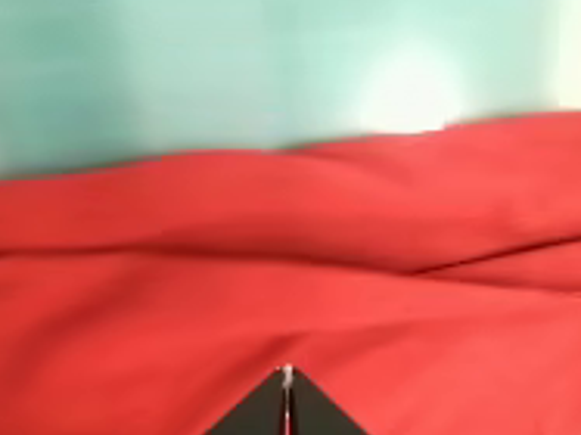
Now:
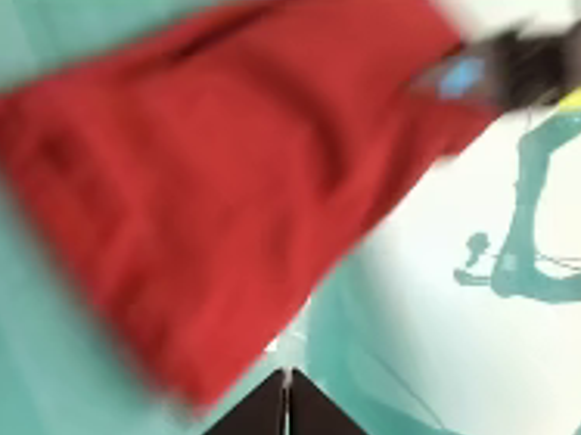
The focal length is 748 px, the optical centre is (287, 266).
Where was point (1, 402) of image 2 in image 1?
out of view
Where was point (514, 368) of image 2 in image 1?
out of view
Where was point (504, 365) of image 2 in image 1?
out of view
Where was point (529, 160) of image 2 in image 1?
out of view
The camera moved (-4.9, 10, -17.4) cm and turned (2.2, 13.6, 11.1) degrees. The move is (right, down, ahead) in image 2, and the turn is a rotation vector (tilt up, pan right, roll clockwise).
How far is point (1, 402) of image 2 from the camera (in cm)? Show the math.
Same point in image 1: out of view, so can't triangulate
Depth by eye ≈ 36.3 cm
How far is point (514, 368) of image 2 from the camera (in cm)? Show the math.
Same point in image 1: out of view, so can't triangulate
Depth by eye ≈ 69.1 cm
